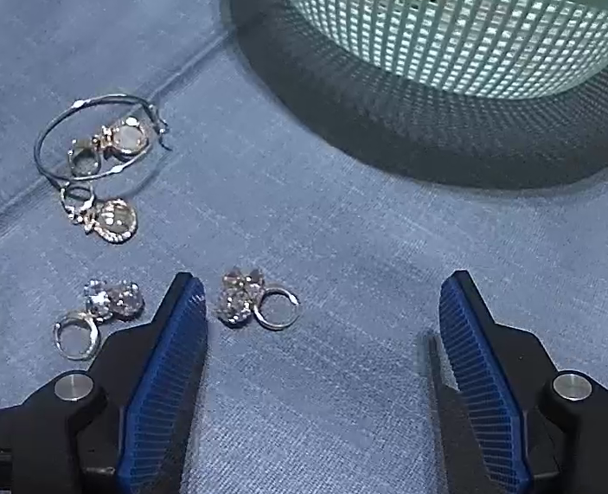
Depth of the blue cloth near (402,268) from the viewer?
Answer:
15.1 centimeters
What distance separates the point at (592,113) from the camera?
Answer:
19.0 centimeters
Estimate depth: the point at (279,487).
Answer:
11.7 centimeters
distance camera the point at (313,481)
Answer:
11.9 centimeters
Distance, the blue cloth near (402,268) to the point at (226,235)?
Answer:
5.1 centimeters
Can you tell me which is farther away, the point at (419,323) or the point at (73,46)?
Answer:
The point at (73,46)
